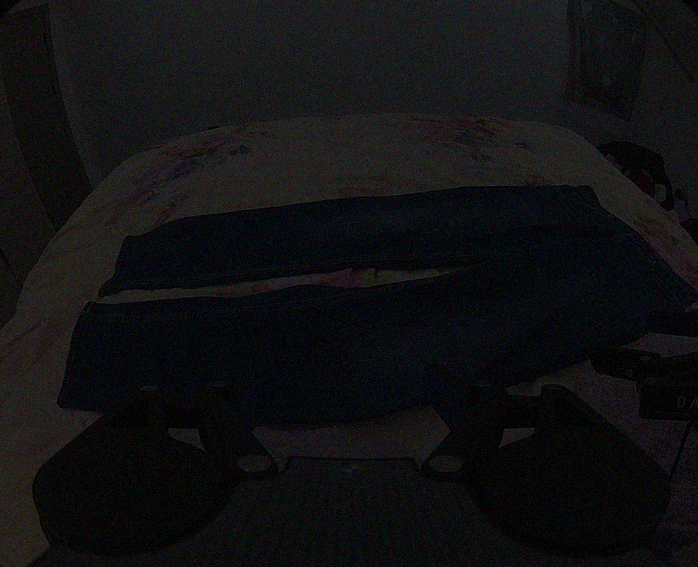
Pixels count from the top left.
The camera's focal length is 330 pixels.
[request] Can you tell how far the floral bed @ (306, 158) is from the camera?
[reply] 0.711 m
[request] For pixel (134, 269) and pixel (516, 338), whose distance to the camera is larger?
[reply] pixel (134, 269)
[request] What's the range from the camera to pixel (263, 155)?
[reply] 0.736 m
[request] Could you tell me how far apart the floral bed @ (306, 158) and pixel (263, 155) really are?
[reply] 0.118 m
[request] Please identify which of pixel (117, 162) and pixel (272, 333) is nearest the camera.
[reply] pixel (272, 333)
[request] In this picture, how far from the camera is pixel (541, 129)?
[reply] 0.890 m
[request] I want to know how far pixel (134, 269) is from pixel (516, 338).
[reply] 0.554 m
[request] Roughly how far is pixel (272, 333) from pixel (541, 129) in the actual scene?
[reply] 1.115 m
